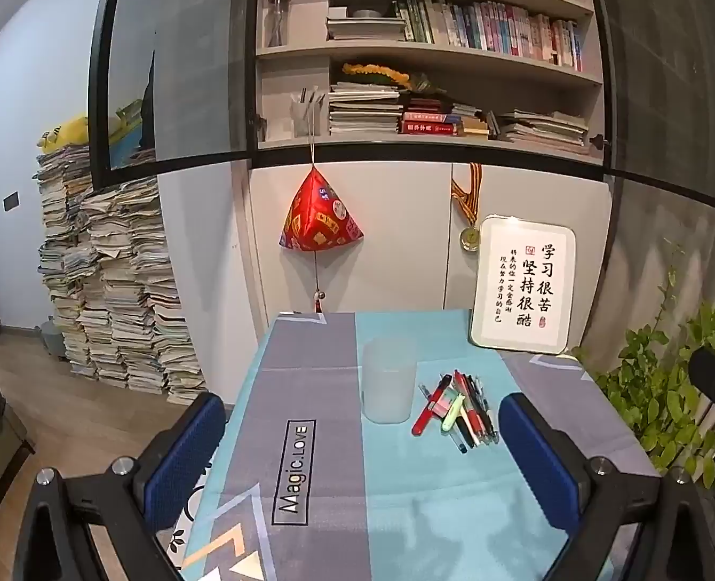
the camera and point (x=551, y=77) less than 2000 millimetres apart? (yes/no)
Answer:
Yes
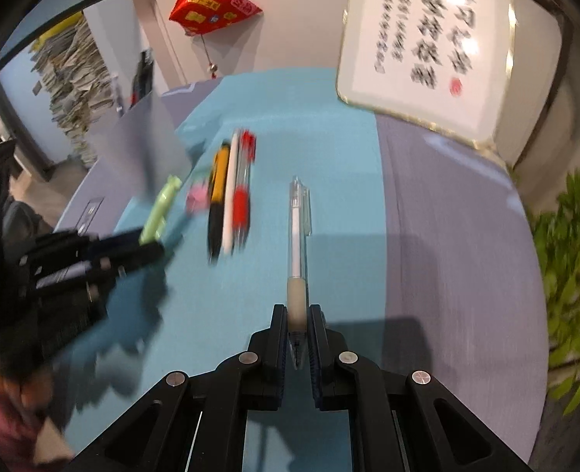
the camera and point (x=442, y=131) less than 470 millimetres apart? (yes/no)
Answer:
Yes
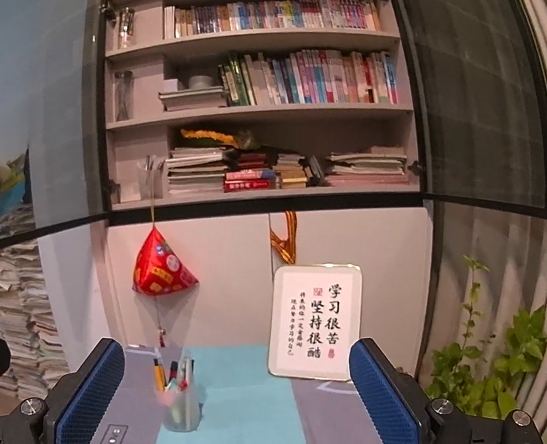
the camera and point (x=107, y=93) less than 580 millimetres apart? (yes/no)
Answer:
No
